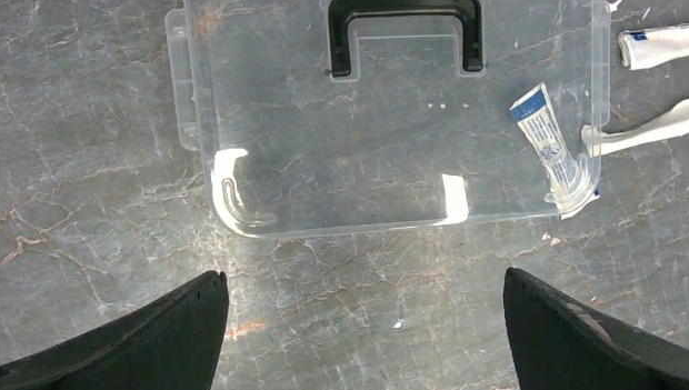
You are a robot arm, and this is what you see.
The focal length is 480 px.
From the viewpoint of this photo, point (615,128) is 288 mm away.
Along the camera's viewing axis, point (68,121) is 257 mm out.
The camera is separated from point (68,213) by 262 mm.
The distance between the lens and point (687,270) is 304 mm.
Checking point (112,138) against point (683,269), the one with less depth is point (112,138).
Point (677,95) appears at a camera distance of 289 mm.
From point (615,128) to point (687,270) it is 112 mm.
